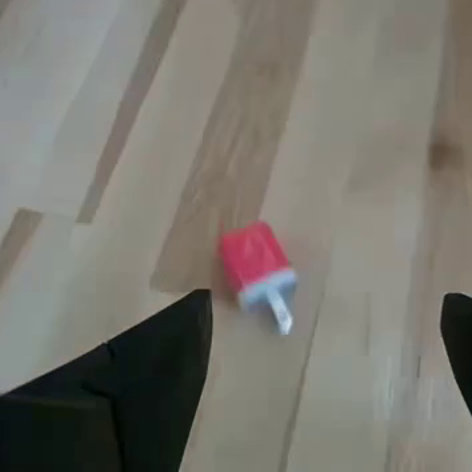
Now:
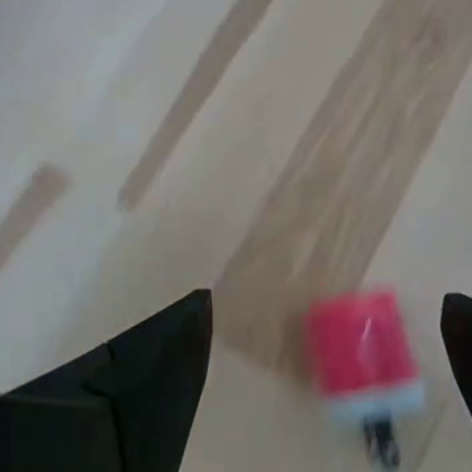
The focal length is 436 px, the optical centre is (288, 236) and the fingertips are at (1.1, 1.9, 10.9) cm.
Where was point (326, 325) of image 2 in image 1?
[229, 252]
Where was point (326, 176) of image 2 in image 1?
[219, 169]
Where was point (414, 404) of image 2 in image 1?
[290, 282]
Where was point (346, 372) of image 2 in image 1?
[244, 275]
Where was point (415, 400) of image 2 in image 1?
[291, 280]
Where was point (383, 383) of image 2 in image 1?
[267, 274]
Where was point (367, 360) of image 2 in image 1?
[256, 264]
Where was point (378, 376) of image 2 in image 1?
[263, 271]
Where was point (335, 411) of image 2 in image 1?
[243, 300]
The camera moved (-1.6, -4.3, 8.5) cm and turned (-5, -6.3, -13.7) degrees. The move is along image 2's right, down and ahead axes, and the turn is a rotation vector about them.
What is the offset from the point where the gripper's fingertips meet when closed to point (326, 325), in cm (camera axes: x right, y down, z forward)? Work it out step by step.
Match in image 1: (229, 252)
Lens distortion: small
With the camera's turn undone = (229, 252) rotated by (5, 6.3, 13.7) degrees = (279, 206)
Disparity in y = 206 - 325 = -119 px
Pixels from centre = 206 - 236 = -30 px
Depth = (focal length * move down - pixels from centre * move ahead) / disparity = (436 * (-4.3) - (-30) * 8.5) / (-119) = (-1874.8 - (-255)) / (-119) = -1619.8 / (-119) = 13.6 cm
Right of the camera = (x - centre x) * depth / focal length = (326 - 288) * 13.6 / 436 = 1.2 cm
Down from the camera = (y - centre y) * depth / focal length = (325 - 236) * 13.6 / 436 = 2.8 cm
Offset = (right, down, depth) - fingertips = (1.2, 2.8, 13.6) - (1.1, 1.9, 10.9) = (0.1, 0.9, 2.7) cm
Would closing now pinch that exact spot? no
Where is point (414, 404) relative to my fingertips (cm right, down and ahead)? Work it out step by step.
Match in image 1: (290, 282)
Lens distortion: small
With the camera's turn undone = (290, 282) rotated by (5, 6.3, 13.7) degrees = (331, 249)
Disparity in y = 249 - 404 = -155 px
Pixels from centre = 249 - 236 = 13 px
Depth = (focal length * move down - pixels from centre * move ahead) / disparity = (436 * (-4.3) - 13 * 8.5) / (-155) = (-1874.8 - 110.5) / (-155) = -1985.3 / (-155) = 12.8 cm
Right of the camera = (x - centre x) * depth / focal length = (414 - 288) * 12.8 / 436 = 3.7 cm
Down from the camera = (y - centre y) * depth / focal length = (404 - 236) * 12.8 / 436 = 4.9 cm
Offset = (right, down, depth) - fingertips = (3.7, 4.9, 12.8) - (1.1, 1.9, 10.9) = (2.6, 3.0, 1.9) cm
Would closing now pinch that exact spot? no
